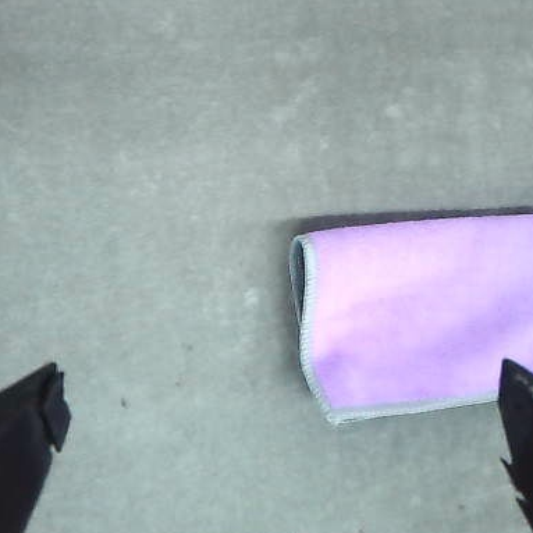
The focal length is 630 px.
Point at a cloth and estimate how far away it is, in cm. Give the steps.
Location: (414, 308)
Edge pixels: (465, 217), (487, 399)
Span in the image = sqrt((487 - 465)^2 + (399 - 217)^2) = 183 px
True span: about 11.5 cm
Depth = focal length * true span / span in the image = 630 * 11.5 / 183 = 39.6 cm
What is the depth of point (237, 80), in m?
0.36
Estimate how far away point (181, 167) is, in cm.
34.7
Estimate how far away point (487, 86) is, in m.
0.42
